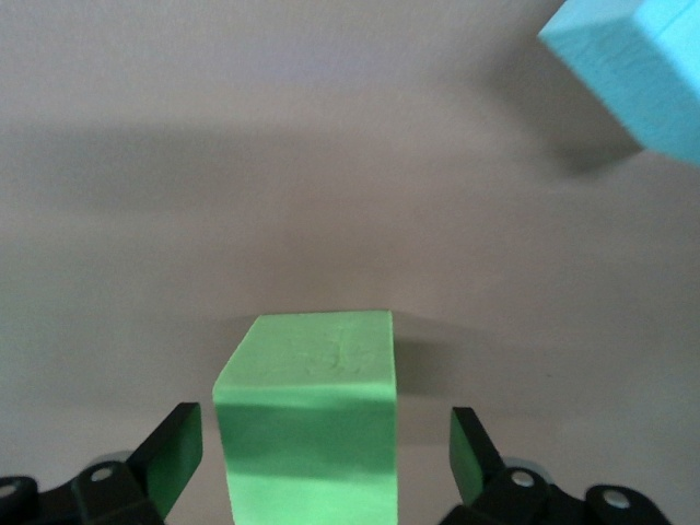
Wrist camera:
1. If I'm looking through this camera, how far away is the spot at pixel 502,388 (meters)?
0.198 meters
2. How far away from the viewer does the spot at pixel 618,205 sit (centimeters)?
15.8 centimeters
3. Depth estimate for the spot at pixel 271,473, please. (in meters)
0.136 meters
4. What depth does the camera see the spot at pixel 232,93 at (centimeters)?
15.2 centimeters
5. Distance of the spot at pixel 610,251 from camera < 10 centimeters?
no
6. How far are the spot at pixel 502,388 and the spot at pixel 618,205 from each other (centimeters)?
9.5 centimeters
